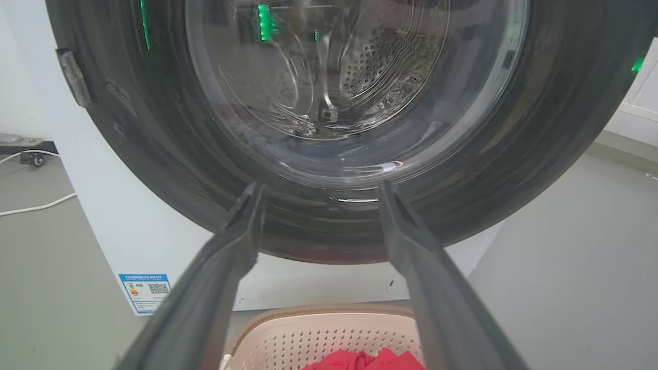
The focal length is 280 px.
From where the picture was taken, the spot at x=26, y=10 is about 21.0cm away.
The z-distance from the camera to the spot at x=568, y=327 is 58.9cm.
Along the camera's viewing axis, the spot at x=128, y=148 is 26.5cm out.
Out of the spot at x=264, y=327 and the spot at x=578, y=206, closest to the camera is the spot at x=264, y=327.
